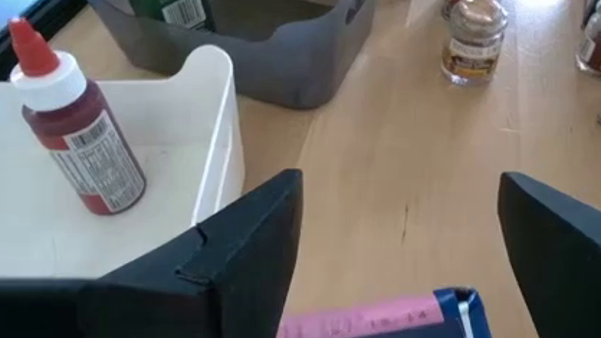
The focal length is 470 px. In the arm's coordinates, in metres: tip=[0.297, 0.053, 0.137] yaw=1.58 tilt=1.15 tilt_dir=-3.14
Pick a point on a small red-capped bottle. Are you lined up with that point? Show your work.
Small red-capped bottle: at (69, 118)
Going straight down, the gripper lands: below the picture
Offset right in the picture ≈ -0.145 m
Offset up in the picture ≈ 0.087 m
Picture right, in the arm's axes = (cos(yaw), sin(yaw)) = (cos(1.58), sin(1.58)) = (-0.009, 1.000)
Picture up, in the arm's axes = (-sin(yaw), cos(yaw)) = (-1.000, -0.009)
Move = offset right × picture right + offset up × picture up = -0.145 × (-0.009, 1.000) + 0.087 × (-1.000, -0.009) = (-0.086, -0.146) m
Goal = tip + move = (0.297, 0.053) + (-0.086, -0.146) = (0.211, -0.093) m
Length of the move = √((-0.086)² + (-0.146)²) = 0.169 m
Lined up (within 0.02 m)? 0.169 ≥ 0.02, so no
